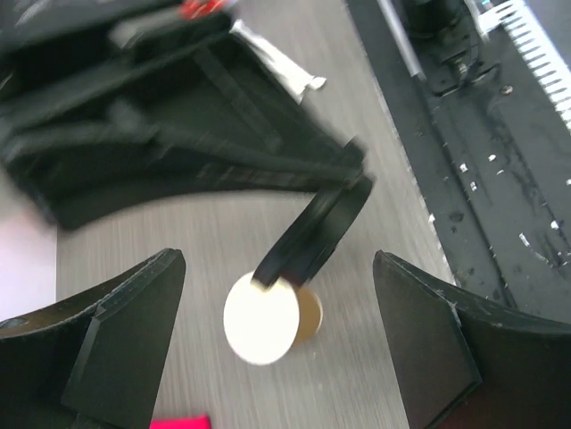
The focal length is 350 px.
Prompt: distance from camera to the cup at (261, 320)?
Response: About 13.6 in from the camera.

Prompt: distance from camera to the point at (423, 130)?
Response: About 16.1 in from the camera.

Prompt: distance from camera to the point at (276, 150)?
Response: About 5.3 in from the camera.

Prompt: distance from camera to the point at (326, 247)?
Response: About 5.8 in from the camera.

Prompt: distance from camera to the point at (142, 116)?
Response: About 4.6 in from the camera.

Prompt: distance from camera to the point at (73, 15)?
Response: About 4.4 in from the camera.

